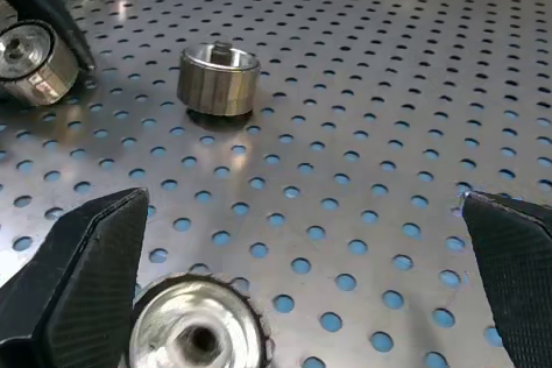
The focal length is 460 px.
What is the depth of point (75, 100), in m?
0.26
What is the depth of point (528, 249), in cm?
7.9
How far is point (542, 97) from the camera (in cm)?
26.8
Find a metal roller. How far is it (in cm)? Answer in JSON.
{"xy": [28, 58], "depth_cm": 24.8}
